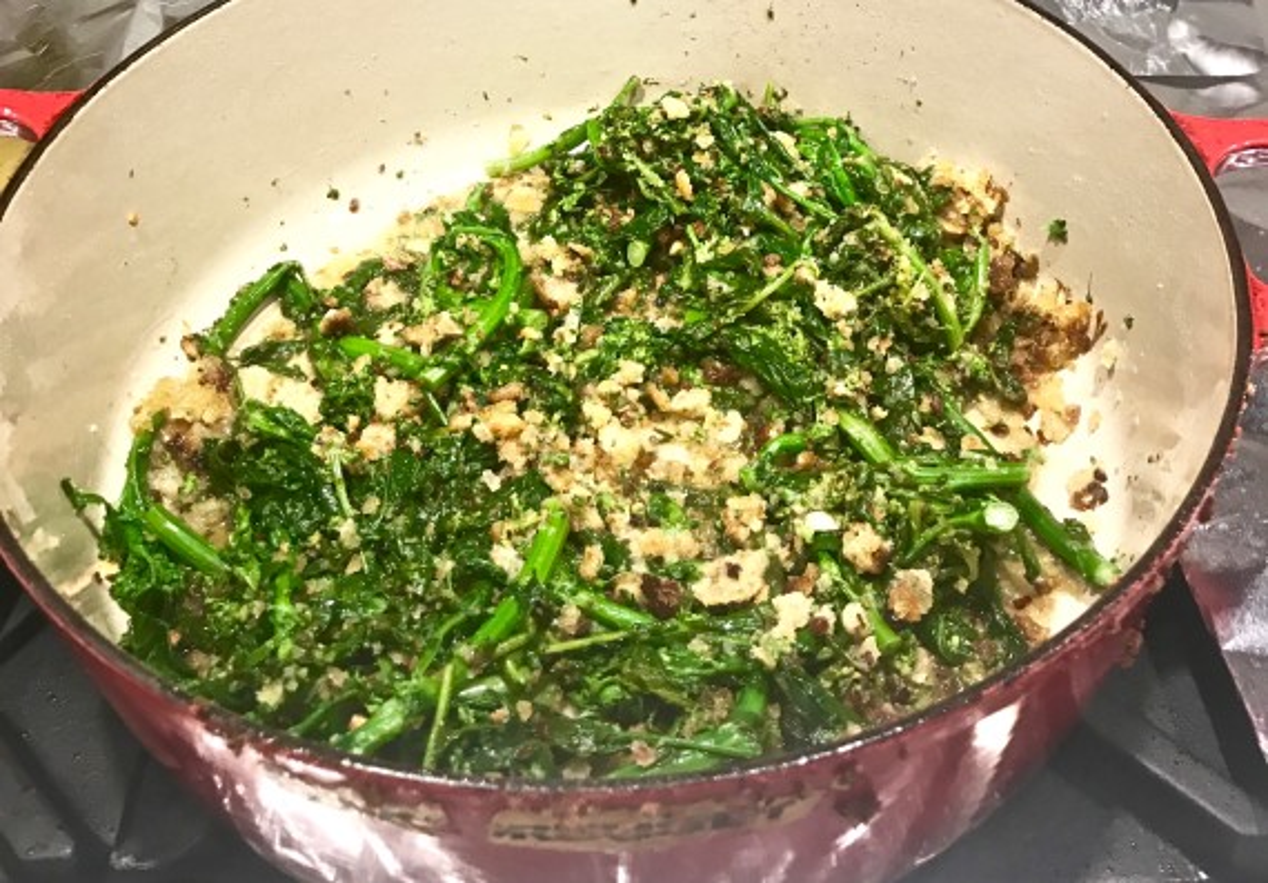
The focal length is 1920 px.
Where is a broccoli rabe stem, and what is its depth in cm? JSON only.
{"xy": [461, 655], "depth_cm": 43.6}
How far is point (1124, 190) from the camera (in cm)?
49.7
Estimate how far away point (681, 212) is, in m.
0.543
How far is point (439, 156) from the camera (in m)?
0.592
